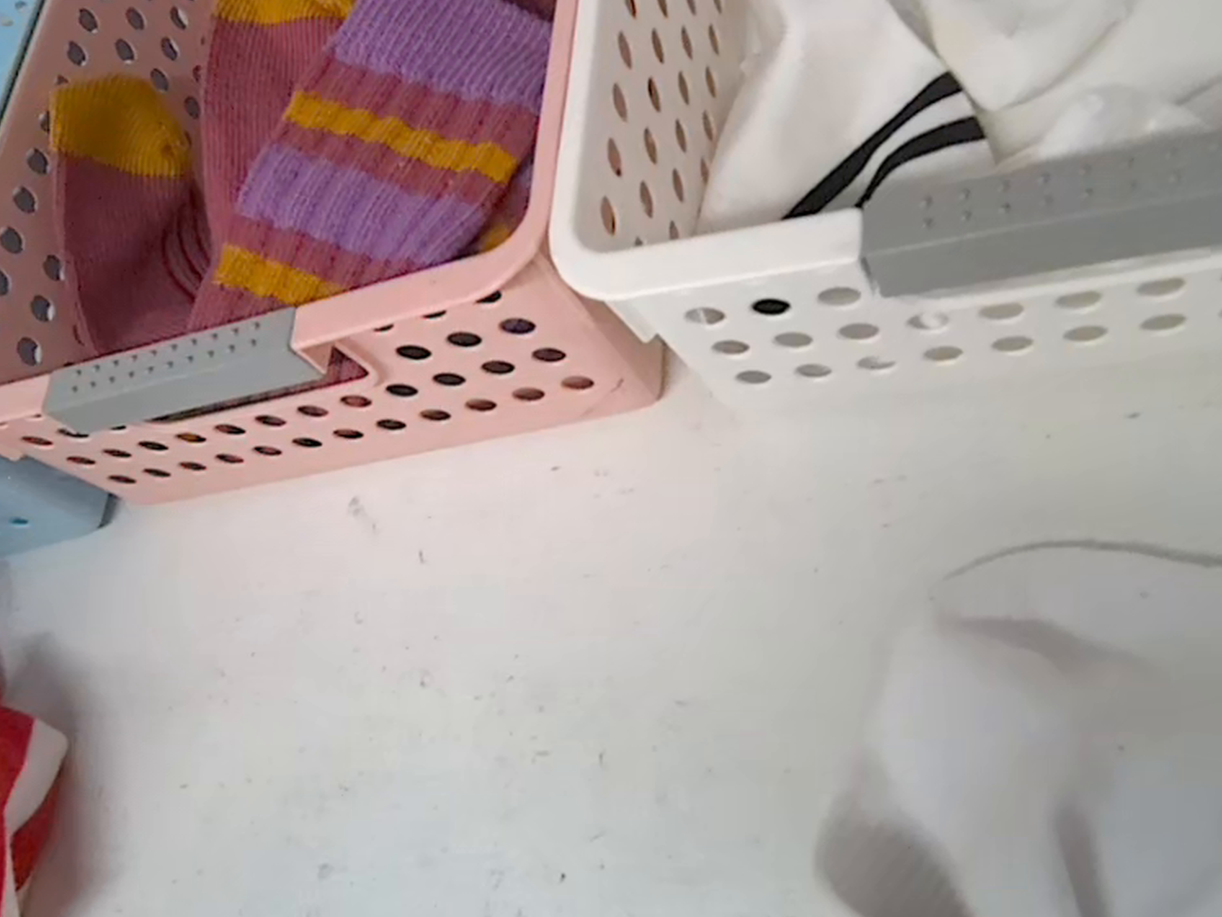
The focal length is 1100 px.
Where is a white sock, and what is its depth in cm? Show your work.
Position in the image: (855, 115)
Edges: (746, 70), (971, 108)
Span in the image = sqrt((971 - 746)^2 + (108 - 70)^2) = 228 px
Physical span ≈ 5.8 cm
Depth = focal length * physical span / span in the image = 1100 * 5.8 / 228 = 28.0 cm
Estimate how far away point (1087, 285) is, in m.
0.209
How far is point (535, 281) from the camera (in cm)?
24.0
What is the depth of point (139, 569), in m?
0.362
